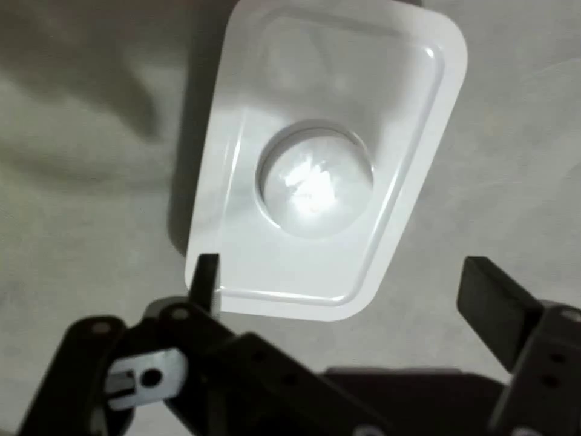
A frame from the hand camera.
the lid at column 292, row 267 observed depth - 0.23 m
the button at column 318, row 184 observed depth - 0.20 m
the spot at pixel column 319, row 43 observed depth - 0.18 m
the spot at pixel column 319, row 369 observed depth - 0.31 m
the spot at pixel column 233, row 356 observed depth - 0.09 m
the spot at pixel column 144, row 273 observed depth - 0.25 m
